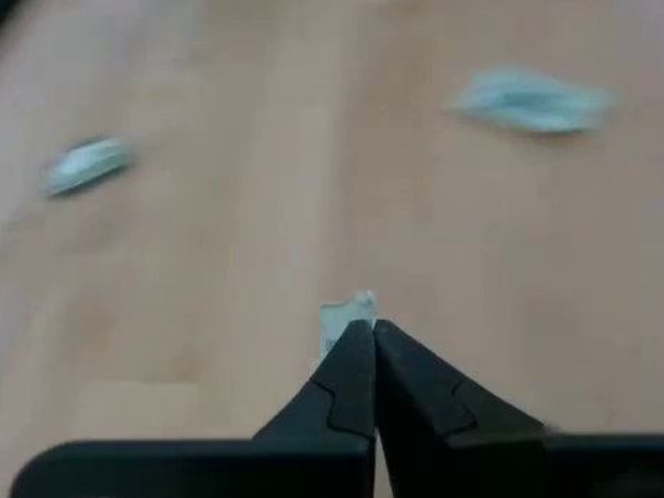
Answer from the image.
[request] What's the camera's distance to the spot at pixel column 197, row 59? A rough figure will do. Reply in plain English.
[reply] Around 31 centimeters.
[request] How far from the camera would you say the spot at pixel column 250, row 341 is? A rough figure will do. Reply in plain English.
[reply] Looks like 19 centimeters.
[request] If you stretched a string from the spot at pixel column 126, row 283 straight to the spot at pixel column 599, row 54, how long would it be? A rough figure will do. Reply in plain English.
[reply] 27 centimeters or so.
